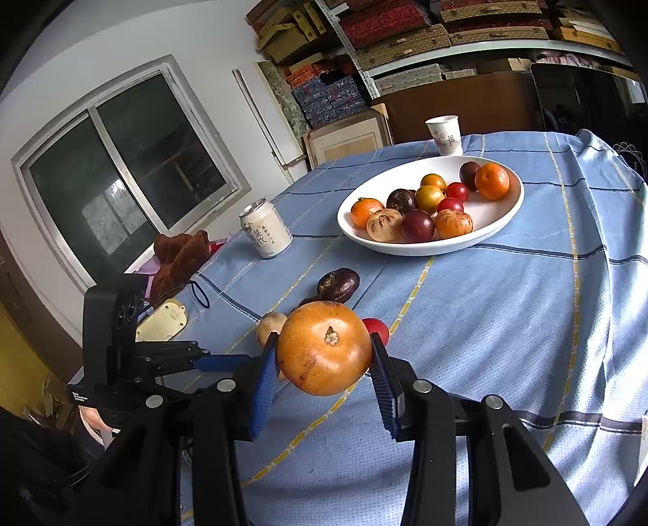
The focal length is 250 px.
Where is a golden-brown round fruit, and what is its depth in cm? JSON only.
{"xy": [325, 353], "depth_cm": 9.6}
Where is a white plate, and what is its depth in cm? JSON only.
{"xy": [491, 216], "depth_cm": 24.2}
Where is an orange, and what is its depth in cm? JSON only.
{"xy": [491, 178], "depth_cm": 23.6}
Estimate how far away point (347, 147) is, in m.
1.415
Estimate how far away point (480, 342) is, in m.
0.158
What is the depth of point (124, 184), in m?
0.993
